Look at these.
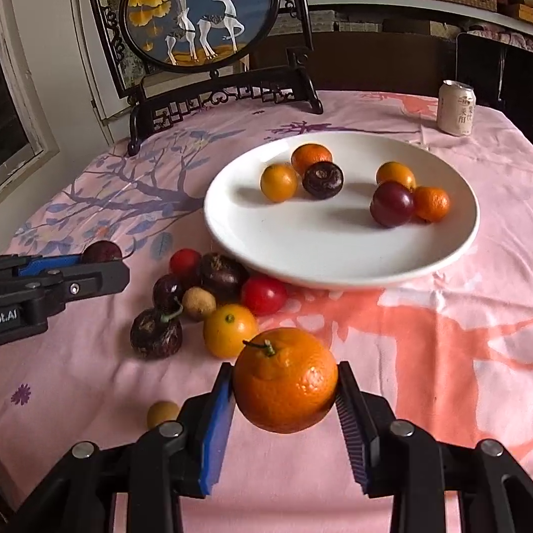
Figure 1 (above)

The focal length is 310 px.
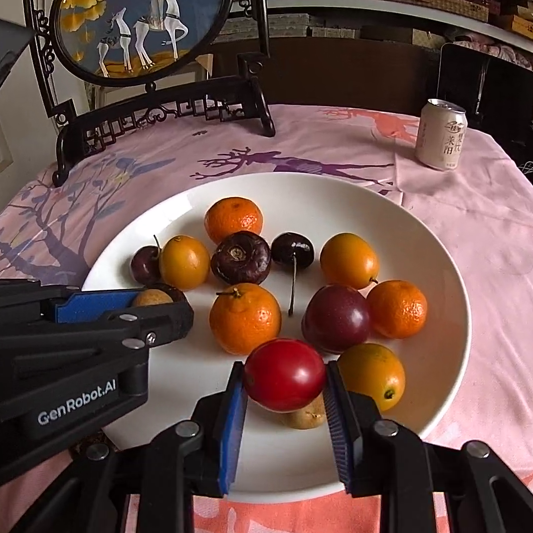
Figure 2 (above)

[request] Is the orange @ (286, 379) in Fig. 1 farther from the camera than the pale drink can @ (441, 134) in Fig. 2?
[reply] no
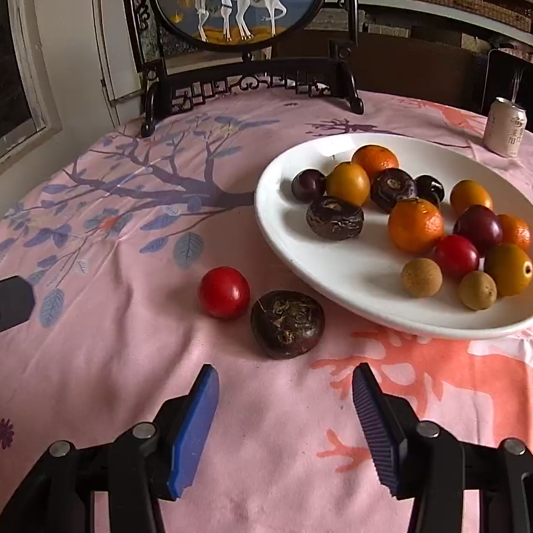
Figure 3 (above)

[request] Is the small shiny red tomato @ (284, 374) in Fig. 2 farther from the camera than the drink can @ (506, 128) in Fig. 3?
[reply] no
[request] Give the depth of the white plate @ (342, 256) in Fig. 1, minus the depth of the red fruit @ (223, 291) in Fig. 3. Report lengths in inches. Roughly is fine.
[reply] 3in
